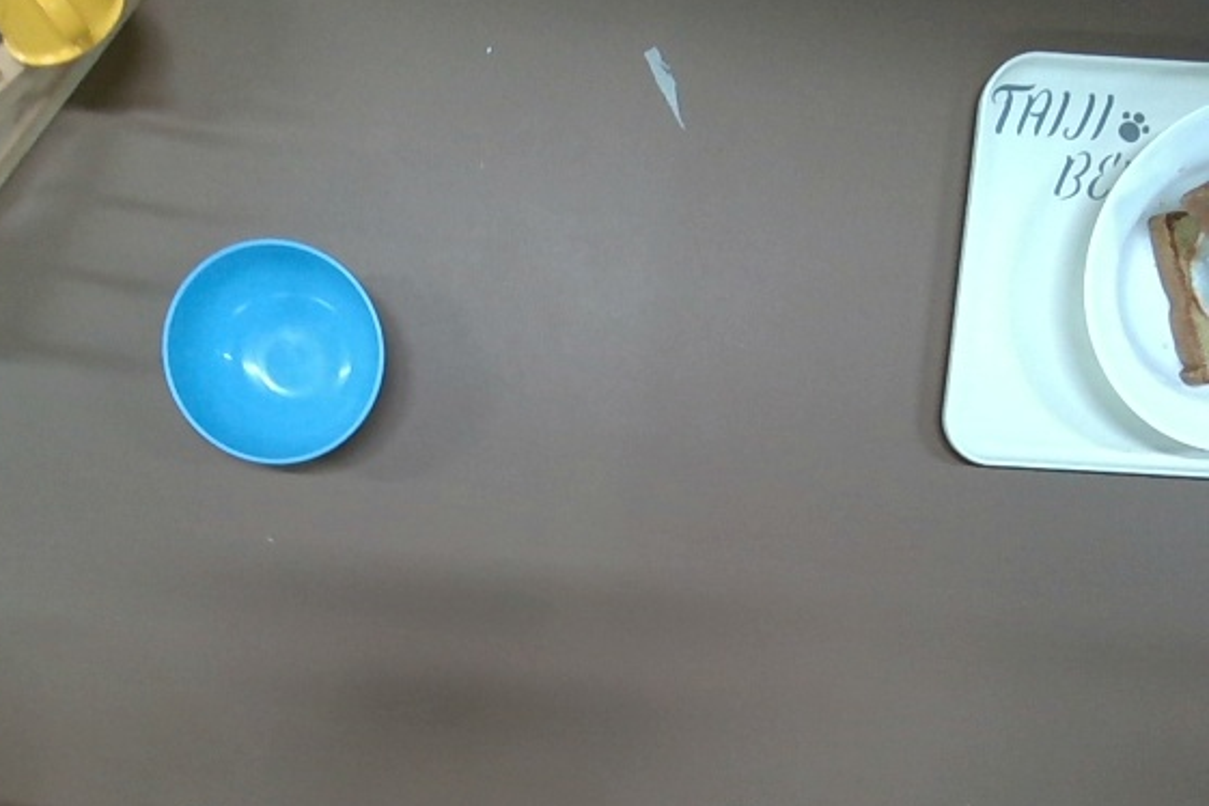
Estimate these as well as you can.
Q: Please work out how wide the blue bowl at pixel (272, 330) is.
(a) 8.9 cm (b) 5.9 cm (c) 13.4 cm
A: c
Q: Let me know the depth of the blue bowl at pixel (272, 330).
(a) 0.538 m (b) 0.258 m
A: a
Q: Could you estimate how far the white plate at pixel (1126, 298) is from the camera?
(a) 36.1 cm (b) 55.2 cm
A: b
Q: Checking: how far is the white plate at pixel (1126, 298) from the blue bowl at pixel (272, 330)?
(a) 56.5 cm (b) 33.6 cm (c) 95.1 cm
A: a
